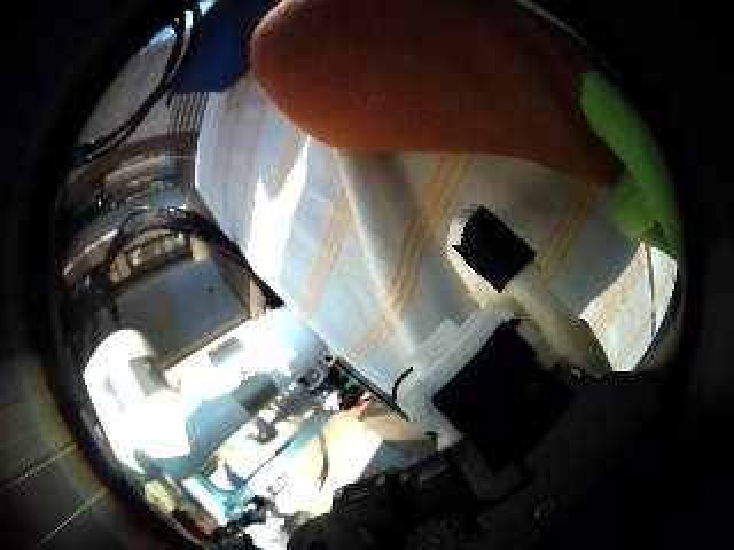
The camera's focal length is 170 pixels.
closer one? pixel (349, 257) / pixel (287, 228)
Pixel (349, 257)
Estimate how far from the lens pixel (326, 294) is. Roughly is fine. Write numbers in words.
Fourteen centimetres
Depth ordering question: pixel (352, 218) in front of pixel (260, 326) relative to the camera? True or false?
True
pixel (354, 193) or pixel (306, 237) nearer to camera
Pixel (354, 193)
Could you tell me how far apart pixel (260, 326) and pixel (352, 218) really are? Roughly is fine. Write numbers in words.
Eighteen centimetres
